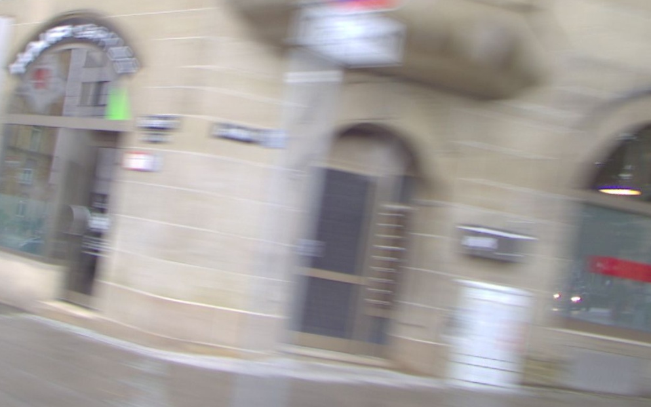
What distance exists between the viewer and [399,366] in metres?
7.45

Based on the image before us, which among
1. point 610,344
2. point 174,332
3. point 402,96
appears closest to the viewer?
point 174,332

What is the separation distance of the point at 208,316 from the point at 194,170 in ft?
5.01

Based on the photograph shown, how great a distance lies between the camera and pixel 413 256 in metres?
7.60

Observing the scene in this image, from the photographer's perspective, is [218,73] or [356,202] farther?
[356,202]

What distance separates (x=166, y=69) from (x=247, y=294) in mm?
2589

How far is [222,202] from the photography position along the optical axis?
6889 millimetres

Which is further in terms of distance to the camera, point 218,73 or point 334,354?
point 334,354

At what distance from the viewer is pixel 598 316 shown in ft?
26.8

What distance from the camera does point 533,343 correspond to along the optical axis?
7.72 m

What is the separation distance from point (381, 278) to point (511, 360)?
1.65 metres

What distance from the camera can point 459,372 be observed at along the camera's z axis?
717cm

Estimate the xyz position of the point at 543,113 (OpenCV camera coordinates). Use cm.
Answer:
(247, -98, 779)

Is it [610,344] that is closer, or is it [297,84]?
[297,84]

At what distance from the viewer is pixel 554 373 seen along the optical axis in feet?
25.5

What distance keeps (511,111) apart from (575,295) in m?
2.32

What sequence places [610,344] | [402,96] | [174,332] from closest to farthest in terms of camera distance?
[174,332]
[402,96]
[610,344]

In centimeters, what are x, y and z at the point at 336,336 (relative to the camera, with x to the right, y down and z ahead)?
(12, 150, 753)

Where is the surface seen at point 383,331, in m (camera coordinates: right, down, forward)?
(0.67, 1.47, 7.74)

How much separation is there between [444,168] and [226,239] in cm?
258

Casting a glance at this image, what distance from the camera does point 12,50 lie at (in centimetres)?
883

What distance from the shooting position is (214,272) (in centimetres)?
686

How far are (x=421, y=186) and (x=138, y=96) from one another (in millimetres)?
3437
